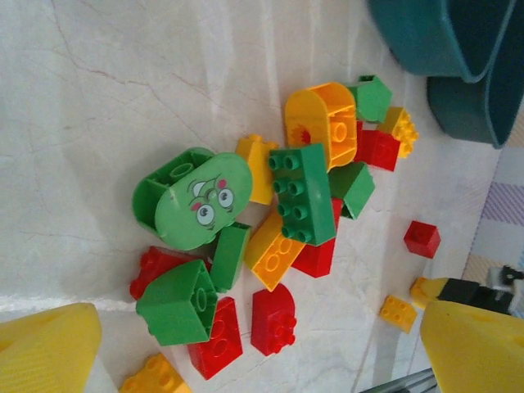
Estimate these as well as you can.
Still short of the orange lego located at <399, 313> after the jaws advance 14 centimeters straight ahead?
Yep
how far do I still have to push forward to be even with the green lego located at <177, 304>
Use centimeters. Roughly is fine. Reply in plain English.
About 5 centimeters.
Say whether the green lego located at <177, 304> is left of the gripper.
Yep
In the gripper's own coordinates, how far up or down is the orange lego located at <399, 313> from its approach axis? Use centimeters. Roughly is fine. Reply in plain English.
It's 24 centimeters down in the gripper's frame.
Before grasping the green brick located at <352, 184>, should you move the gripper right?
Yep
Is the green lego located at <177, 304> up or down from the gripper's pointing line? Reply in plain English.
The gripper should go down.
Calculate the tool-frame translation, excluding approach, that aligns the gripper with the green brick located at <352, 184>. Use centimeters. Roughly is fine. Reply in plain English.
Go 8 centimeters right and 3 centimeters down.
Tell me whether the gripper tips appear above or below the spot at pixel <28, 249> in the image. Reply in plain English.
The gripper tips appear below the spot at pixel <28, 249> in the image.
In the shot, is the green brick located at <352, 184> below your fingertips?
Nope.
